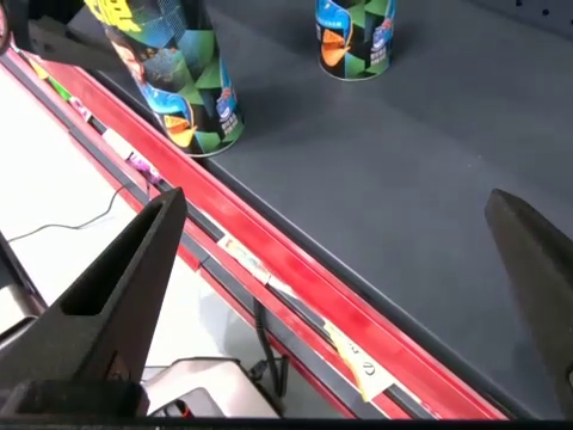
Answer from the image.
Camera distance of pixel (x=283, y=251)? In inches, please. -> Roughly 10.7 in.
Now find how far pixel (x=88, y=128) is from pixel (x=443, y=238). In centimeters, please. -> Roughly 97.8 cm.
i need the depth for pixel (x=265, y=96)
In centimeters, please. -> Roughly 33.9 cm.
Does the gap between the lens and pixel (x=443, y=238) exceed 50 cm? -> No.
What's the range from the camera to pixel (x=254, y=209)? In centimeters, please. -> Roughly 29.1 cm.
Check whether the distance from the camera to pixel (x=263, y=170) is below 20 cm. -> No.
